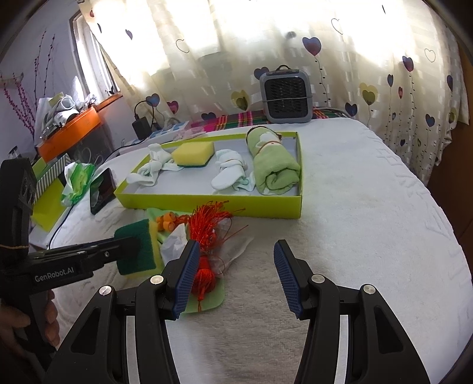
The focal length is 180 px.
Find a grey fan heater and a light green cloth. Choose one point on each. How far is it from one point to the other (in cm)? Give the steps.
Grey fan heater: at (286, 94), depth ≈ 35.1 cm
Light green cloth: at (276, 169), depth ≈ 19.2 cm
Offset across the image ≈ 21.7 cm
Depth offset = 35.1 - 19.2 = 15.9 cm
Straight-line distance = √(offset across the image² + depth offset²) = √(21.7² + 15.9²) = 26.9 cm
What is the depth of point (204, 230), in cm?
17.0
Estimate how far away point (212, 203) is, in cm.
19.6
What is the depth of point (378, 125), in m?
0.454
